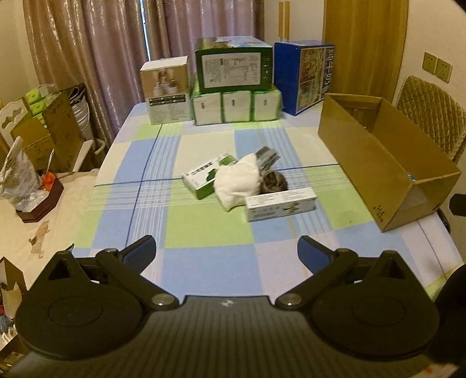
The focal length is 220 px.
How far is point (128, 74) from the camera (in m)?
1.33
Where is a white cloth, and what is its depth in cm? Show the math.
Position in the image: (236, 181)
Edges: (215, 192), (259, 173)
Span in pixels = √((259 - 215)² + (192 - 173)²) = 48 px
Real span ≈ 8.6 cm
Depth = focal length · real span / span in pixels = 220 · 8.6 / 48 = 39.4 cm
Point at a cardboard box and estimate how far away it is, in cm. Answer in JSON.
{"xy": [402, 175], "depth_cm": 26.5}
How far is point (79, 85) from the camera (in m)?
1.21
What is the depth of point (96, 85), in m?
1.28
